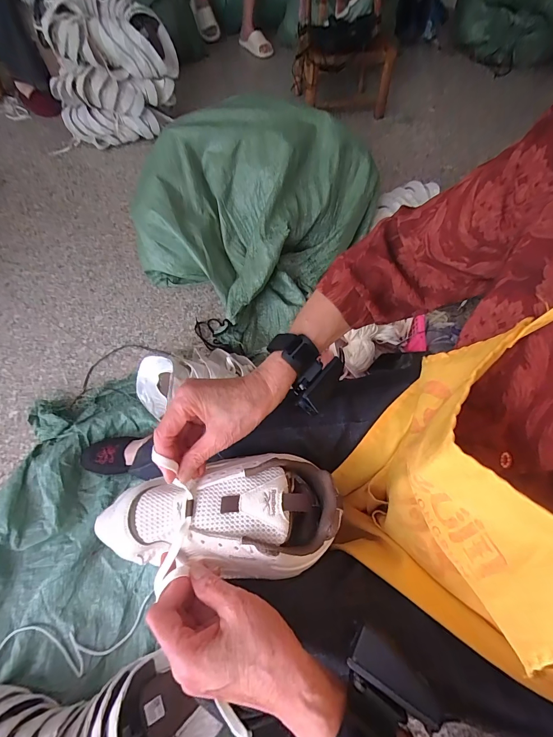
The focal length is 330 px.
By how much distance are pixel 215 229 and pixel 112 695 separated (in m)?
0.958

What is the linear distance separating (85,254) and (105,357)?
359 mm

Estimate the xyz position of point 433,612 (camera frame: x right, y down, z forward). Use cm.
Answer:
(13.8, 21.3, 28.9)

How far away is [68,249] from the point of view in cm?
100.9

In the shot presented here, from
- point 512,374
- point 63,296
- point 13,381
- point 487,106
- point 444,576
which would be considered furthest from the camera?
point 487,106

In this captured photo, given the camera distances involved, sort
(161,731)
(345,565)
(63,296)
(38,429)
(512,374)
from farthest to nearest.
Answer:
(63,296) > (38,429) > (161,731) > (345,565) > (512,374)

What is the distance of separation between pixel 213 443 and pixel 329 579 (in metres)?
0.174

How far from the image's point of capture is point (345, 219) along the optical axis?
0.855 meters

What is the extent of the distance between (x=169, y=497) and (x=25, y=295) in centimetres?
92.2

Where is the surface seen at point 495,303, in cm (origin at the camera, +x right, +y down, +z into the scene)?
(17.9, -5.3, 26.9)

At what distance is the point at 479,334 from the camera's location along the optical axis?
0.290 m

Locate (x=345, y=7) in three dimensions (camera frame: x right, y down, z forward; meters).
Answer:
(0.183, -0.953, 0.871)

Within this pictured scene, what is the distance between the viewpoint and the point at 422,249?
327 millimetres

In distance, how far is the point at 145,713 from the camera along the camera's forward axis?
20.47 inches

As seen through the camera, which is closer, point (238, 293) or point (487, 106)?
point (238, 293)

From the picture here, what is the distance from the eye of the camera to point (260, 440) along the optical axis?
37.5cm

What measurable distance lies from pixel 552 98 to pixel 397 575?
1.626 meters

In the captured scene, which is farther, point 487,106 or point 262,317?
point 487,106

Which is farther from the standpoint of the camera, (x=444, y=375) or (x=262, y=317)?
(x=262, y=317)

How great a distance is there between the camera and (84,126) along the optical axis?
1038 millimetres

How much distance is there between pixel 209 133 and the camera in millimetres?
746

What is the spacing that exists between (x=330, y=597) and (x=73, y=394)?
31.18 inches

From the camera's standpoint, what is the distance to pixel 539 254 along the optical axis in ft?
0.765
